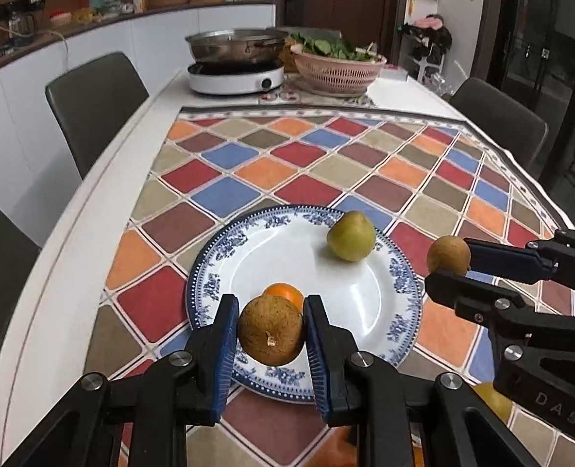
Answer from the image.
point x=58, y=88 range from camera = 0.490 metres.
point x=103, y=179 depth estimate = 0.395 metres.
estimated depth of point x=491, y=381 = 0.205 metres.
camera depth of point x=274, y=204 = 0.369 metres.
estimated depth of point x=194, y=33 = 1.438 metres.
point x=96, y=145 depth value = 0.609 metres.
